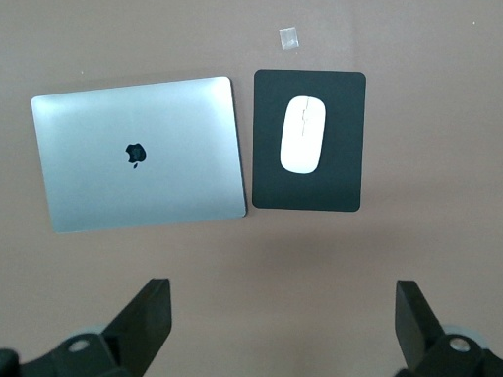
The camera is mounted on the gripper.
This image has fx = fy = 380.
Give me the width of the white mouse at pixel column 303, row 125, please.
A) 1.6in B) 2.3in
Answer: B
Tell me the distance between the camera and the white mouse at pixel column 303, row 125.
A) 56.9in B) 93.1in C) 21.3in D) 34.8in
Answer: C
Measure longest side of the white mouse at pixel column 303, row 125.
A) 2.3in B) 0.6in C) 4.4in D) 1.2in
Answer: C
